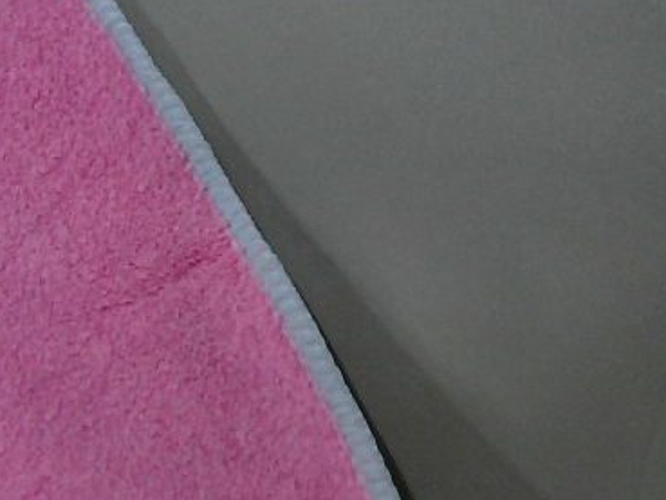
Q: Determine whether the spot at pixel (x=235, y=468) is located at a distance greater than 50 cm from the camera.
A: nope
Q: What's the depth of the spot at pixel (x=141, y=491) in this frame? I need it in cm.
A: About 20.5 cm.
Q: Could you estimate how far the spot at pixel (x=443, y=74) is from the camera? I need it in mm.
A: Somewhere near 186 mm.
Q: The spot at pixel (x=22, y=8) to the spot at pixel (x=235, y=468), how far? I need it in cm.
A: Looks like 13.9 cm.
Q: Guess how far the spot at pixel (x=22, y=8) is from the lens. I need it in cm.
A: 23.3 cm.
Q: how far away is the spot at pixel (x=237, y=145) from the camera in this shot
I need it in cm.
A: That's 20.6 cm.
